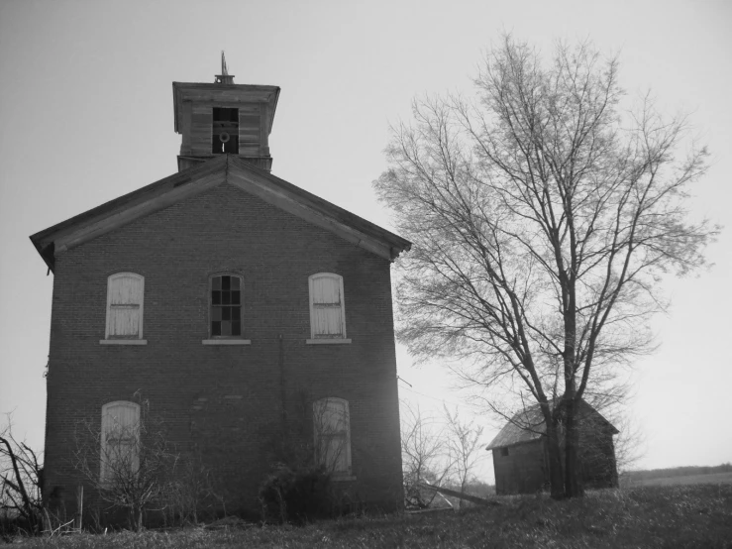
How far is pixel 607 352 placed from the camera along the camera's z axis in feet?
61.6

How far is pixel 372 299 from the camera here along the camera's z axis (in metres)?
19.7

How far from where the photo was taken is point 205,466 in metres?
17.6

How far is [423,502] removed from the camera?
2000 centimetres

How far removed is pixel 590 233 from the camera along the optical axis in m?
19.4

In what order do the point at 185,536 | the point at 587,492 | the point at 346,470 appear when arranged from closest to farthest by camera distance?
1. the point at 185,536
2. the point at 346,470
3. the point at 587,492

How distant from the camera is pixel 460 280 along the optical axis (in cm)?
1997

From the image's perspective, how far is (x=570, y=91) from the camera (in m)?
19.7

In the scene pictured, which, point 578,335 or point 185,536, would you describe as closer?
point 185,536

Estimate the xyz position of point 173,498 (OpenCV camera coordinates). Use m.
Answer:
(-4.29, 5.00, 16.89)

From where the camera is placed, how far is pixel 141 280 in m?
18.8

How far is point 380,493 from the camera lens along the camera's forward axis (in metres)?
18.2

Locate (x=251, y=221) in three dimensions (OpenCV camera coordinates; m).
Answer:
(-3.00, -1.38, 19.77)

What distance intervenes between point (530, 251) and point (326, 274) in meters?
5.38

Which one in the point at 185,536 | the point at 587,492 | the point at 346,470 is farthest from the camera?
the point at 587,492

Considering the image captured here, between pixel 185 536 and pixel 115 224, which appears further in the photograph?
pixel 115 224

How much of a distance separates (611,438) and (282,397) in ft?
64.4

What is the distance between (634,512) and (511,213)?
837 cm

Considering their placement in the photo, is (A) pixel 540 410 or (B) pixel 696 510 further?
(A) pixel 540 410

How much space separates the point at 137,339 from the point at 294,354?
382 cm

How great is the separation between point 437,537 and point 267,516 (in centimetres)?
492

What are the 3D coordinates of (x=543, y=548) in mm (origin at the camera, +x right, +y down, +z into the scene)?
(2727, 4212, 11648)

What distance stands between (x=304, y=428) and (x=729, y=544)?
31.8 ft
